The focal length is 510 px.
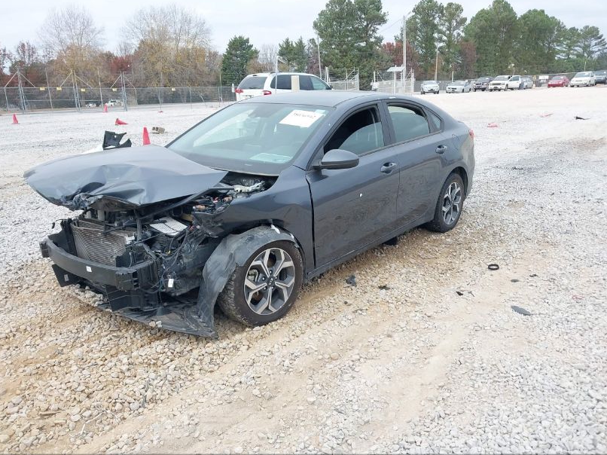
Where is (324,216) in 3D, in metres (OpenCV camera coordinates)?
(0.17, -0.09, 4.25)

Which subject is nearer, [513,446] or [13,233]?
[513,446]

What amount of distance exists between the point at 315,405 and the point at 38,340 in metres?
2.16

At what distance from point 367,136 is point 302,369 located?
2.40 metres

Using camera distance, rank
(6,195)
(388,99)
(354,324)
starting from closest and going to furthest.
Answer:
(354,324), (388,99), (6,195)

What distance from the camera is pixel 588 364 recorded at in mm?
3433

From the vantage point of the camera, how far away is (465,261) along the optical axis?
17.6ft

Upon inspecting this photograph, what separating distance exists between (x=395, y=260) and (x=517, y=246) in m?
1.48

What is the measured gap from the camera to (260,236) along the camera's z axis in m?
3.78

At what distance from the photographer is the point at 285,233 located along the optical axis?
13.0 ft

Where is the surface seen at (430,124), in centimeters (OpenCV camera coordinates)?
(143, -115, 575)

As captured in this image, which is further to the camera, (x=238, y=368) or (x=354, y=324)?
(x=354, y=324)

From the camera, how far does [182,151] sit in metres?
4.84

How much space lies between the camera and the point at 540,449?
2.70 meters

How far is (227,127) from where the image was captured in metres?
5.12

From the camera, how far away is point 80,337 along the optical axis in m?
3.80

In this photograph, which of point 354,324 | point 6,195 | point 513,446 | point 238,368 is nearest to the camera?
point 513,446

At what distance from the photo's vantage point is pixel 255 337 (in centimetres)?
379

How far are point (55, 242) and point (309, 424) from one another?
2576mm

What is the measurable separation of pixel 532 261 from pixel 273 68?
72.9 metres

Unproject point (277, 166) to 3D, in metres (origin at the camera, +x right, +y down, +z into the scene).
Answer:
(-0.21, -0.50, 4.17)

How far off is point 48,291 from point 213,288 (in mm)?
1930

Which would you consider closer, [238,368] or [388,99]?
[238,368]
